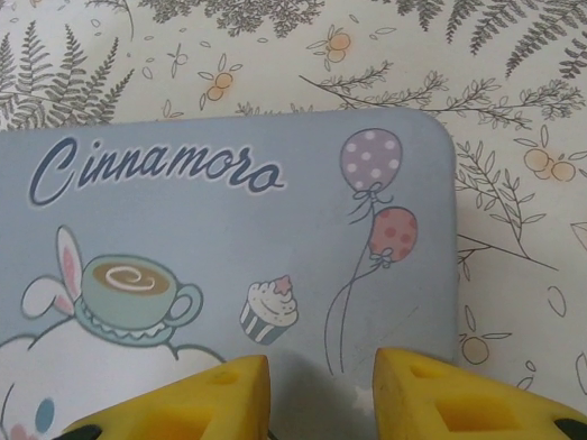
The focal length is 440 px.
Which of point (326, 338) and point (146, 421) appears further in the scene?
point (326, 338)

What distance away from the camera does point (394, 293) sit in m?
0.102

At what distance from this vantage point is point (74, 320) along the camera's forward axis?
123 millimetres

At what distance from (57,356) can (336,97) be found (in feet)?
0.486

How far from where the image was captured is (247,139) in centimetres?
11.9

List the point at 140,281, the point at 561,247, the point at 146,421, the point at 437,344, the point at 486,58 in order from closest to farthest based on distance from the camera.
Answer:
1. the point at 146,421
2. the point at 437,344
3. the point at 140,281
4. the point at 561,247
5. the point at 486,58

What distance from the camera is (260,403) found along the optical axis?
0.083 meters

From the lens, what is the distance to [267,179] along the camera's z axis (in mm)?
115

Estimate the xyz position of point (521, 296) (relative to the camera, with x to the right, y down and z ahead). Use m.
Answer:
(0.083, 0.028, 0.156)

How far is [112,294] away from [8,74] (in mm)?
229

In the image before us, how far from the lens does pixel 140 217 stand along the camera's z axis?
0.403ft

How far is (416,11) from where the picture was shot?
0.657 ft

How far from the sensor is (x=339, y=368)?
0.102 m

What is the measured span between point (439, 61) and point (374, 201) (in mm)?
116

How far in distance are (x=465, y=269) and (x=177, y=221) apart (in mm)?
108

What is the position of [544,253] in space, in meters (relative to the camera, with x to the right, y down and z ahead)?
(0.093, 0.012, 0.157)

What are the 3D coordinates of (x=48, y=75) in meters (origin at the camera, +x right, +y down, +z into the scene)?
(-0.145, -0.086, 0.265)

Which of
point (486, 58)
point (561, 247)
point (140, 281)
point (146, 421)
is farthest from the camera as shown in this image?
point (486, 58)

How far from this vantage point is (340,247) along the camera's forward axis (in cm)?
10.7

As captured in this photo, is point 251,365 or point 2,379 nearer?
point 251,365

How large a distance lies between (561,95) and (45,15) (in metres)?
0.300

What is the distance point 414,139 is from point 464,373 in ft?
0.184
